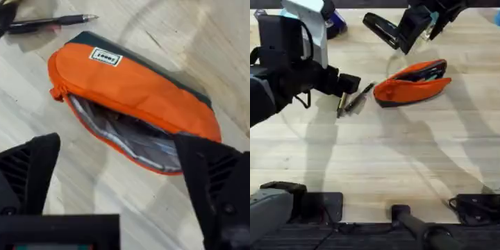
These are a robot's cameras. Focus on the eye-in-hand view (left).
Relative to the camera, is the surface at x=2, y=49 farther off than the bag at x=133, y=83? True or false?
True
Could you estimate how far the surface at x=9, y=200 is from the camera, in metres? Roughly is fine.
Approx. 0.11 m
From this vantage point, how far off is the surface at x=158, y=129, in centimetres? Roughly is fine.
Approx. 34 cm
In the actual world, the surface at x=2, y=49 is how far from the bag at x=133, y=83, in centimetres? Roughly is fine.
Approx. 22 cm
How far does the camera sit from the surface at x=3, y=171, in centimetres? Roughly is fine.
Approx. 13 cm
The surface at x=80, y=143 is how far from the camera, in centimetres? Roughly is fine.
Approx. 42 cm
